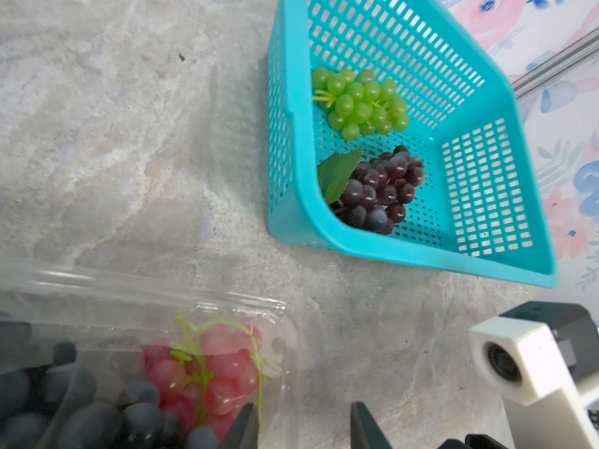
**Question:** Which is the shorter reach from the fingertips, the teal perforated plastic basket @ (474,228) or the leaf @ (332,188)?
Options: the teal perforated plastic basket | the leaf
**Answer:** the leaf

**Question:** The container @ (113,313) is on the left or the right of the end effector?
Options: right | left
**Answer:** left

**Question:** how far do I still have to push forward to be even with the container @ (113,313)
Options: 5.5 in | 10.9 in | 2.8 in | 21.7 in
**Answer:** 2.8 in

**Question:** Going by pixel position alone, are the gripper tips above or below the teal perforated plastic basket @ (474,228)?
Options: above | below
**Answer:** below

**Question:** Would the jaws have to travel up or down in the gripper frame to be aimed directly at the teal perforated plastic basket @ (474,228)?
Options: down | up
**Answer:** down

